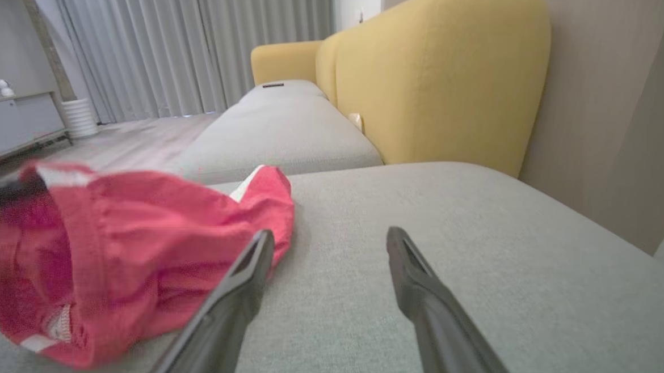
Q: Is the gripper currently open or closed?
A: It is open.
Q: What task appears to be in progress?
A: Possibly picking up or tidying clothing.
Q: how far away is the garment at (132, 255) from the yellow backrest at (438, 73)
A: 23.5 inches
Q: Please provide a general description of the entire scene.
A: A gripper with two dark fingers is positioned above a grey sofa seat, with a crumpled red and white fabric item lying to the left. A yellow sofa back extends into the distance along the right side. Grey curtains, a light-coloured floor and a white ribbed container are visible in the background.
